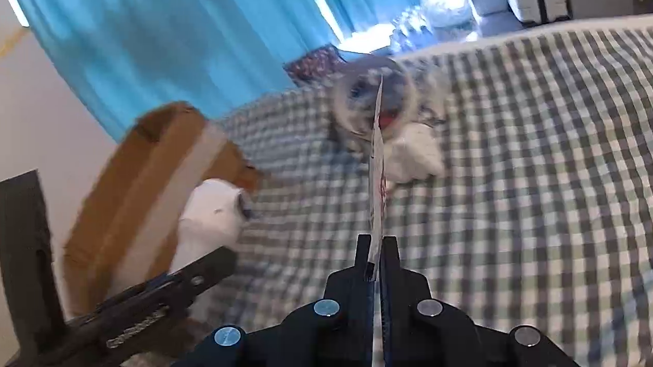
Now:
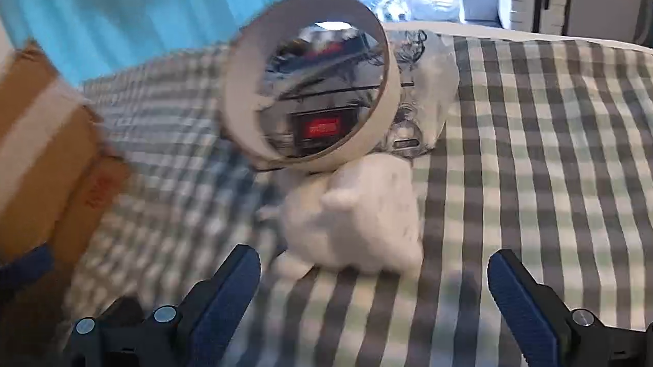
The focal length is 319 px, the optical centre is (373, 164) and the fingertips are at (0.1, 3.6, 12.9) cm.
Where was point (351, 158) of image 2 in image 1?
[401, 126]
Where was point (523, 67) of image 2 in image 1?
[485, 65]
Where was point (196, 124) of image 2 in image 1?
[305, 138]
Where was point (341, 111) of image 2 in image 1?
[391, 111]
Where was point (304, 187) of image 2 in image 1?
[381, 147]
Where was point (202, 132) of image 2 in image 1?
[312, 141]
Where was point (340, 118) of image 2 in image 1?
[392, 114]
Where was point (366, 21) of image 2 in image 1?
[389, 62]
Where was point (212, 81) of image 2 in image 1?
[307, 111]
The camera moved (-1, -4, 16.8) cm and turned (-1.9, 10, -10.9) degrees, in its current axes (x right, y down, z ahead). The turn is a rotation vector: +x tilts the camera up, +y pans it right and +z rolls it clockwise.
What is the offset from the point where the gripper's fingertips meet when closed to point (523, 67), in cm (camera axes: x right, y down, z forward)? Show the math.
Match in image 1: (485, 65)
Lens distortion: significant, but it mostly cancels in the depth
Corrected for the turn = (485, 65) rotated by (1.9, -10, 10.9) degrees = (443, 75)
Disparity in x = 443 - 523 = -80 px
Pixels from centre = 443 - 373 = 70 px
Depth = (focal length * move right - pixels from centre * move ahead) / disparity = (319 * (-1) - 70 * 16.8) / (-80) = (-319 - 1176) / (-80) = -1495 / (-80) = 18.7 cm
Right of the camera ≈ 9.9 cm
Down from the camera ≈ -6.4 cm
From the fingertips = (right, down, depth) - fingertips = (9.9, -6.4, 18.7) - (0.1, 3.6, 12.9) = (9.8, -10.0, 5.8) cm
Between the fingers? no
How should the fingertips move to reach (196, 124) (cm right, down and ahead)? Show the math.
Match in image 1: (305, 138)
Lens distortion: too large to triangulate
Depth ≈ 22.3 cm
Right of the camera ≈ -14.0 cm
Down from the camera ≈ -3.2 cm
From the fingertips = (right, down, depth) - fingertips = (-14.0, -3.2, 22.3) - (0.1, 3.6, 12.9) = (-14.1, -6.8, 9.4) cm
Between the fingers? no
